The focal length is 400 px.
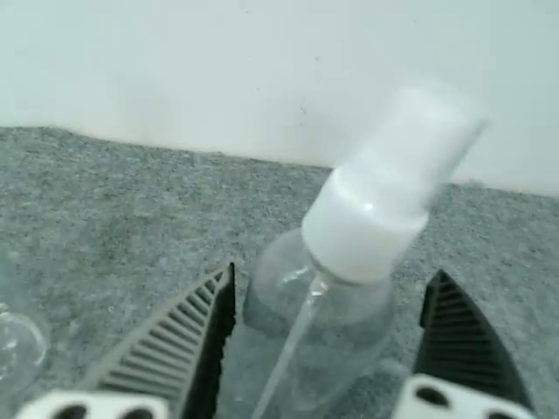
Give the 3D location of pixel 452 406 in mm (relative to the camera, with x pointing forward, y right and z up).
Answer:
(66, 30, -33)

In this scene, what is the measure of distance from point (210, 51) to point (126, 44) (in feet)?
0.143

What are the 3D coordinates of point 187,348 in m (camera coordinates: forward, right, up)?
(0.086, -0.018, -0.031)

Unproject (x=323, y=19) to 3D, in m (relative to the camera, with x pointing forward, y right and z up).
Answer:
(0.203, 0.027, 0.095)

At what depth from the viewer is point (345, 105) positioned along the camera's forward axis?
238mm

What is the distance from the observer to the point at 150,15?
0.200m

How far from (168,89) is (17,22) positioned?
3.16 inches

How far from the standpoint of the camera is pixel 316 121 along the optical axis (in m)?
0.245

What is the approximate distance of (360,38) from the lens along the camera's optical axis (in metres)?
0.210

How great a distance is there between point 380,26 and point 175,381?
19.4 cm

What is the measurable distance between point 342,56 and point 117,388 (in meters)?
0.195

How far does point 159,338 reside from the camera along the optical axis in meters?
0.089

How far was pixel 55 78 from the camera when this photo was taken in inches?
8.78

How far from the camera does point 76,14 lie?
0.199 metres

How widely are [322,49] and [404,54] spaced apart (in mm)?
45

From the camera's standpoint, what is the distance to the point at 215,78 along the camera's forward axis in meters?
0.223

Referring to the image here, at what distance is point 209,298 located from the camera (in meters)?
0.102
